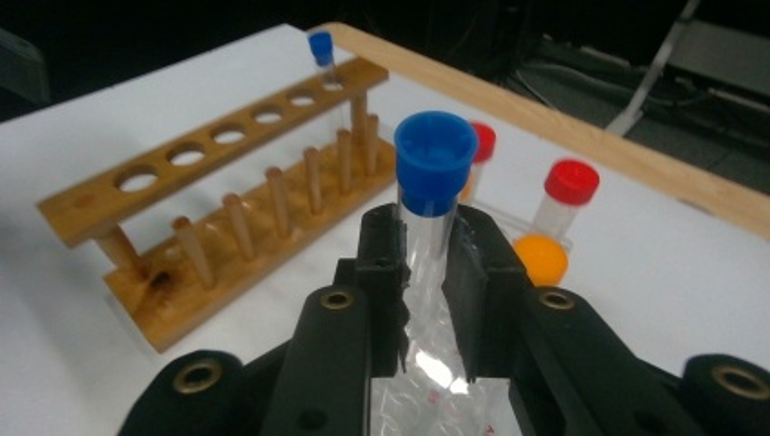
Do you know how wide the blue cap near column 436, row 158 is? 0.012 m
